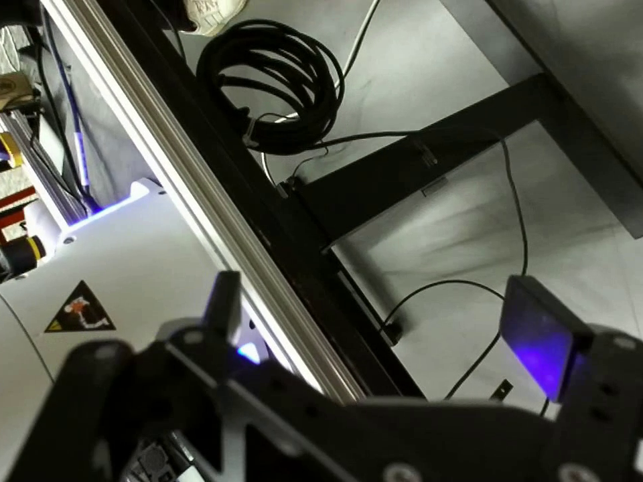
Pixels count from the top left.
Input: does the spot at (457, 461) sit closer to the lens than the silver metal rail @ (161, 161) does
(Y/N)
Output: Y.
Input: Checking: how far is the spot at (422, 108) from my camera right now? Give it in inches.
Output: 46.7 inches.
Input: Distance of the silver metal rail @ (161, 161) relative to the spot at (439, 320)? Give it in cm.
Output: 119.7 centimeters.
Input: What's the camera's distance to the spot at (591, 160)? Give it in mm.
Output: 926 millimeters.
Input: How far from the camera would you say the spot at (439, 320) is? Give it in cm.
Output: 140.8 centimeters.
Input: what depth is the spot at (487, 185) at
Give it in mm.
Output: 1140 millimeters.
